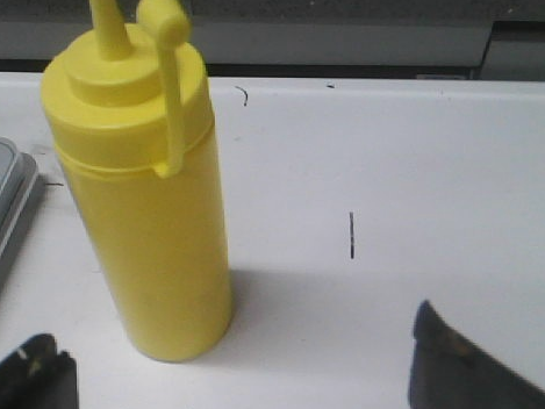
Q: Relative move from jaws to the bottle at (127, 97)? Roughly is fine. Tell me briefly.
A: You'd move 4 cm to the left, 4 cm up and 9 cm forward.
